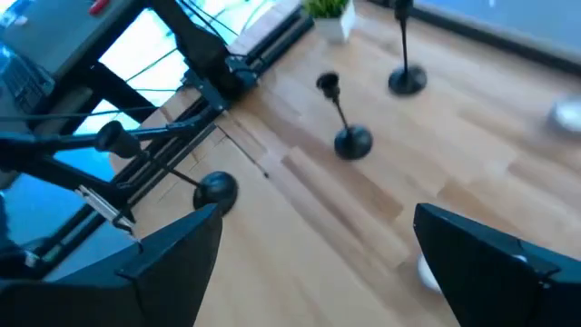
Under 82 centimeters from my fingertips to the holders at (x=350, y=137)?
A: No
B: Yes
B
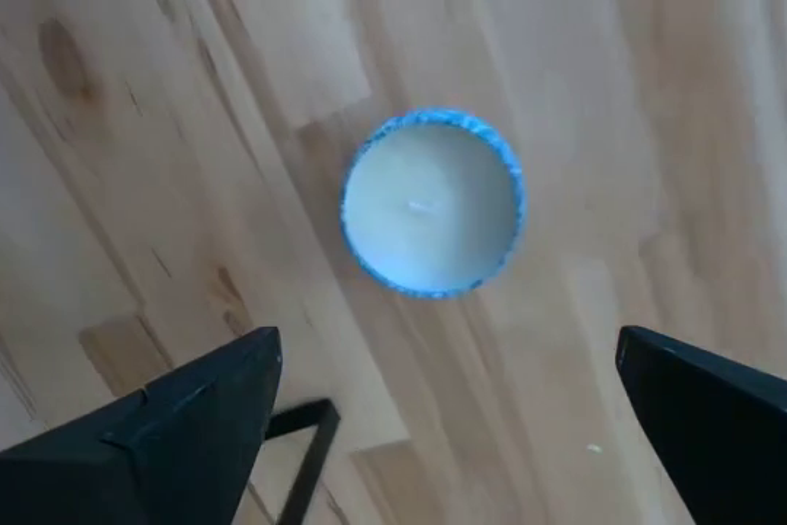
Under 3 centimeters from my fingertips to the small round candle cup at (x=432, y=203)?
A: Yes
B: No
B
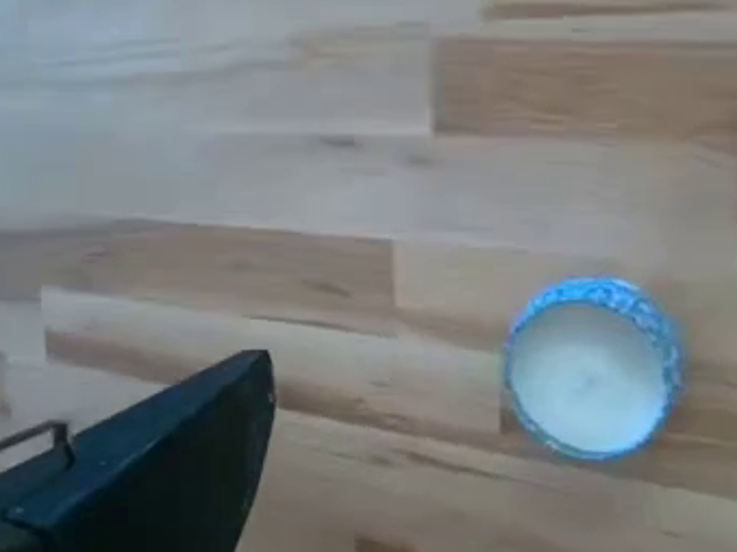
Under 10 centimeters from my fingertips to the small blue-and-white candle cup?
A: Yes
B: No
B
